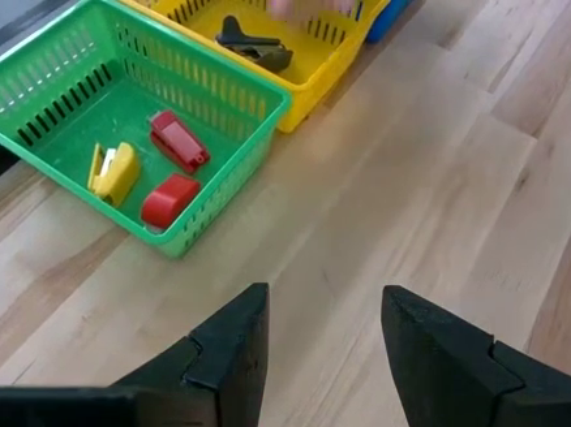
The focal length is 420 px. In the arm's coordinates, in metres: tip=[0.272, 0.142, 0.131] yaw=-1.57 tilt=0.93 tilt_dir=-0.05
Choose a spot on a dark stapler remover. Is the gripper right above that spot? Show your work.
Dark stapler remover: pixel (256, 48)
Going straight down, the gripper lands at: (297, 408)
Gap right in the image ≈ -0.030 m
Gap up in the image ≈ 0.231 m
Image right, in the arm's axes = (cos(yaw), sin(yaw)) = (cos(-1.57), sin(-1.57)) = (0.001, -1.000)
Image up, in the arm's axes = (-sin(yaw), cos(yaw)) = (1.000, 0.001)
Move = gap right × image right + gap up × image up = -0.030 × (0.001, -1.000) + 0.231 × (1.000, 0.001) = (0.231, 0.030) m
New position = tip + move = (0.272, 0.142) + (0.231, 0.030) = (0.503, 0.172) m
Length of the move = √(0.231² + 0.030²) = 0.233 m
Lined up (within 0.02 m)? 0.233 ≥ 0.02, so no
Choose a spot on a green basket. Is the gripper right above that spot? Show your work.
Green basket: pixel (65, 78)
Going straight down, the gripper lands at: (297, 408)
Gap right in the image ≈ -0.149 m
Gap up in the image ≈ 0.188 m
Image right, in the arm's axes = (cos(yaw), sin(yaw)) = (cos(-1.57), sin(-1.57)) = (0.001, -1.000)
Image up, in the arm's axes = (-sin(yaw), cos(yaw)) = (1.000, 0.001)
Move = gap right × image right + gap up × image up = -0.149 × (0.001, -1.000) + 0.188 × (1.000, 0.001) = (0.188, 0.149) m
New position = tip + move = (0.272, 0.142) + (0.188, 0.149) = (0.460, 0.291) m
Length of the move = √(0.188² + 0.149²) = 0.240 m
Lined up (within 0.02 m)? 0.240 ≥ 0.02, so no
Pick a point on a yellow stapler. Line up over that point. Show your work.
Yellow stapler: pixel (114, 169)
Going straight down, the gripper lands at: (297, 408)
Gap right in the image ≈ -0.109 m
Gap up in the image ≈ 0.126 m
Image right, in the arm's axes = (cos(yaw), sin(yaw)) = (cos(-1.57), sin(-1.57)) = (0.001, -1.000)
Image up, in the arm's axes = (-sin(yaw), cos(yaw)) = (1.000, 0.001)
Move = gap right × image right + gap up × image up = -0.109 × (0.001, -1.000) + 0.126 × (1.000, 0.001) = (0.126, 0.109) m
New position = tip + move = (0.272, 0.142) + (0.126, 0.109) = (0.398, 0.251) m
Length of the move = √(0.126² + 0.109²) = 0.167 m
Lined up already (within 0.02 m)? 0.167 ≥ 0.02, so no
